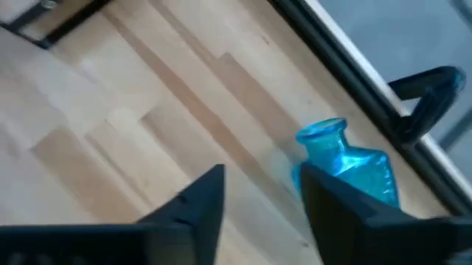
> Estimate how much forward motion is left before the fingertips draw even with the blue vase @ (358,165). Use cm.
~6.8 centimetres.
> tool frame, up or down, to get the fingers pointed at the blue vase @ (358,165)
Down.
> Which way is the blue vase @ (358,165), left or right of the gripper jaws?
Right.
